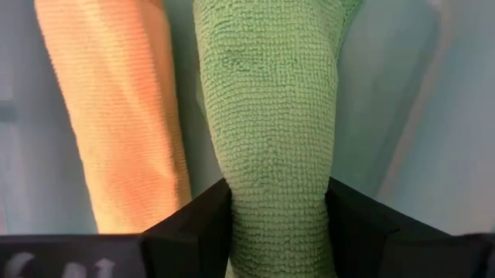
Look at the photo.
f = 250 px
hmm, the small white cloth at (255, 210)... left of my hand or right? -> not found
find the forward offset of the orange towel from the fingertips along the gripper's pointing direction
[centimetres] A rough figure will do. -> roughly 1 centimeter
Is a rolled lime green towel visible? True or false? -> true
